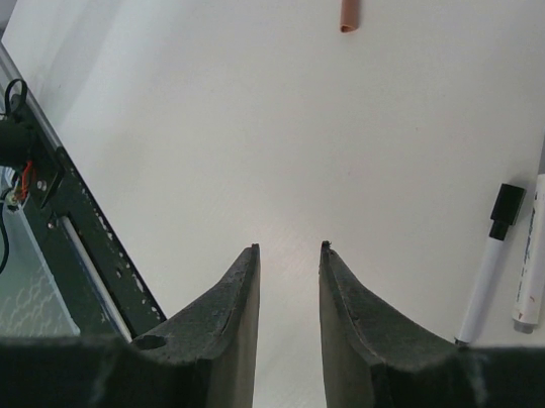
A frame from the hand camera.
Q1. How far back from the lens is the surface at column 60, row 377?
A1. 0.033 metres

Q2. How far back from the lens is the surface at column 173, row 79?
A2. 0.463 metres

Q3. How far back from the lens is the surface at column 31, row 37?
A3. 0.675 metres

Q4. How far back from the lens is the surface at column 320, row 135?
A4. 0.345 metres

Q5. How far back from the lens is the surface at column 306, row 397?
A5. 0.332 metres

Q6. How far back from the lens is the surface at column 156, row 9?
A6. 0.492 metres

